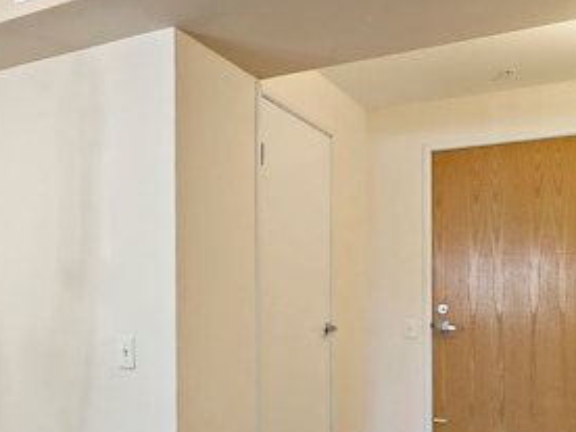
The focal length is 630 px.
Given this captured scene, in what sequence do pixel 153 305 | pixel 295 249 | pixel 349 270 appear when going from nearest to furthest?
pixel 153 305
pixel 295 249
pixel 349 270

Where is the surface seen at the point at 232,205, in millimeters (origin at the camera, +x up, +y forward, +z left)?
(37, 2746, 249)

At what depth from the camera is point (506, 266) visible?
403 cm

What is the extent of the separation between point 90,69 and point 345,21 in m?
1.03

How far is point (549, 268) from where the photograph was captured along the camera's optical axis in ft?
12.9

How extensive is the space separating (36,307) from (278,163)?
1364 mm

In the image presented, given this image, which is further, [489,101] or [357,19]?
[489,101]

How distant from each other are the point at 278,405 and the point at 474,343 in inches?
61.1

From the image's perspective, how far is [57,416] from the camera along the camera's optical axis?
2.51m

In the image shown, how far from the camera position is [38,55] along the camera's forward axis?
2702 millimetres

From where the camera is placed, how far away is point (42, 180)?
268cm

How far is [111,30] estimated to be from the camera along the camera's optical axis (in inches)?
98.0

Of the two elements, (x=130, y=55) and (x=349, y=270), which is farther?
(x=349, y=270)

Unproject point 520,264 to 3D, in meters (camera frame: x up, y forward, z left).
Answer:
(-0.31, 3.99, -1.38)

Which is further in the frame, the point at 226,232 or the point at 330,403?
the point at 330,403

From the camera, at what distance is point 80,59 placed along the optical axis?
8.73ft

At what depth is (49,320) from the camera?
2.59 metres

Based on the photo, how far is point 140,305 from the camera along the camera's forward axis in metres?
2.39

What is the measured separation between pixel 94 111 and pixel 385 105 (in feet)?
7.50

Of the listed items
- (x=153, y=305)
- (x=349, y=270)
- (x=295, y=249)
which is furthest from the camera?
(x=349, y=270)

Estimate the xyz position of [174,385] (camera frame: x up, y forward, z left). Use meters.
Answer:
(-0.64, 2.29, 0.43)

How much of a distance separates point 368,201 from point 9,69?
2462 millimetres

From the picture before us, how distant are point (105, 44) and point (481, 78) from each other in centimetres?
220
